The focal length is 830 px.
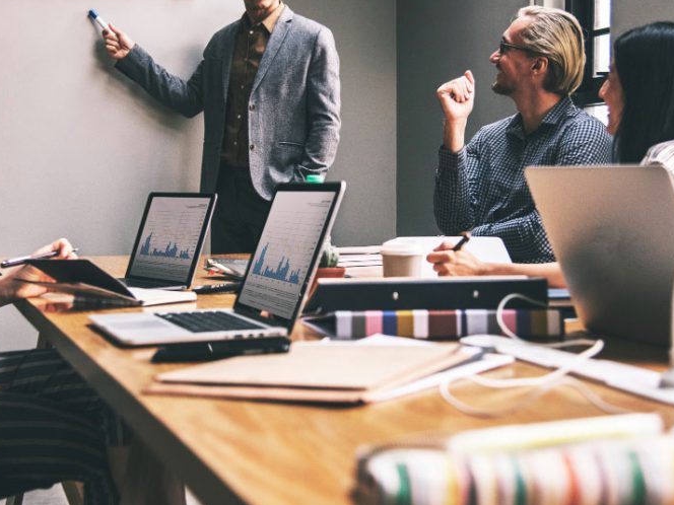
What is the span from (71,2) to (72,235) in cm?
85

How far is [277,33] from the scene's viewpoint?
3092 mm

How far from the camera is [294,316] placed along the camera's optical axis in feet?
3.68

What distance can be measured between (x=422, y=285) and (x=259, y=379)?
36 centimetres

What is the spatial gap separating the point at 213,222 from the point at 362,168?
192 centimetres

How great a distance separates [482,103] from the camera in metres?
4.05

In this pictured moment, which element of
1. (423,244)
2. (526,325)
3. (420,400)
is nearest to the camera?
(420,400)

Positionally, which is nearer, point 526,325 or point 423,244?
point 526,325

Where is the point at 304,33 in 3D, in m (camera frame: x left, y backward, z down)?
(0.13, -3.13, -0.83)

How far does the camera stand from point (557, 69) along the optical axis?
8.04ft

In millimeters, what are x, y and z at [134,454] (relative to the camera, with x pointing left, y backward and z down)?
(273, -1115, 273)

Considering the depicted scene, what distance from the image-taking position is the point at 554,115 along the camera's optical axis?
7.96ft

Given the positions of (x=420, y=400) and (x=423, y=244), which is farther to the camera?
(x=423, y=244)

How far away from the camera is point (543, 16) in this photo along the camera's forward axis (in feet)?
8.14

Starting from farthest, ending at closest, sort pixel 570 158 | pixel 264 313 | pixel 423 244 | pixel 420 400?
pixel 570 158, pixel 423 244, pixel 264 313, pixel 420 400

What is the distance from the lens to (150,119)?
3153 mm

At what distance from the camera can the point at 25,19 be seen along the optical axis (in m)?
2.94

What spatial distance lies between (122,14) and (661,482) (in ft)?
9.89

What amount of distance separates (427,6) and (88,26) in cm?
214

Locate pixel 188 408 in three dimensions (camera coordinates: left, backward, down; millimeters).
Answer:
(129, -715, 135)

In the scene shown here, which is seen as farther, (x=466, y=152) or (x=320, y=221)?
(x=466, y=152)

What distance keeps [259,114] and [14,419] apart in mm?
2033

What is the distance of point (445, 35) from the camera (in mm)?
4376
